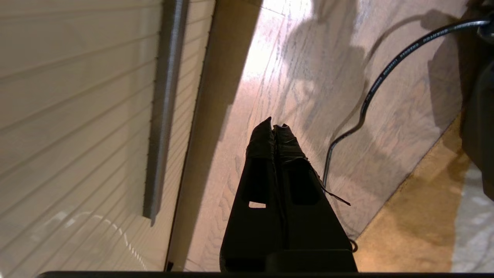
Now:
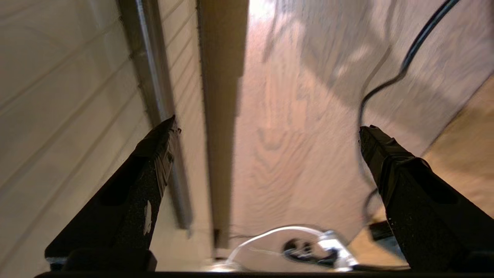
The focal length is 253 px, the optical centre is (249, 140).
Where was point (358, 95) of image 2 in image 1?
[328, 142]
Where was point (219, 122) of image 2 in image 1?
[201, 143]
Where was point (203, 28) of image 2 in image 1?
[208, 57]
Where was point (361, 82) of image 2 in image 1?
[331, 130]
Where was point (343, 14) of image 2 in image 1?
[323, 70]
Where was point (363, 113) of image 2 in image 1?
[330, 159]
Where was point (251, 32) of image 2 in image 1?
[247, 68]
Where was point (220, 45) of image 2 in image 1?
[218, 73]
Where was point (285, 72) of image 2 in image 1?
[269, 108]
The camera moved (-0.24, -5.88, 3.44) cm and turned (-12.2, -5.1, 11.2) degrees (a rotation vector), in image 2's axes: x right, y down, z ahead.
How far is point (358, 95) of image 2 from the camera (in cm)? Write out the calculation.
In image 1: (328, 142)
Lens distortion: small
Corrected for the turn = (328, 142) rotated by (12.2, 5.1, -11.2) degrees = (349, 68)
Parallax in y = 68 - 95 = -27 px
Pixels from centre = 68 - 140 = -72 px
Depth = (focal length * move down - pixels from centre * move ahead) / parallax = (253 * (-5.88) - (-72) * 3.44) / (-27) = (-1487.64 - (-247.68)) / (-27) = -1239.96 / (-27) = 45.9 cm
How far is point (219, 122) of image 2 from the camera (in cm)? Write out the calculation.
In image 1: (201, 143)
Lens distortion: small
Corrected for the turn = (201, 143) rotated by (12.2, 5.1, -11.2) degrees = (220, 96)
Parallax in y = 96 - 122 = -26 px
Pixels from centre = 96 - 140 = -44 px
Depth = (focal length * move down - pixels from centre * move ahead) / parallax = (253 * (-5.88) - (-44) * 3.44) / (-26) = (-1487.64 - (-151.36)) / (-26) = -1336.28 / (-26) = 51.4 cm
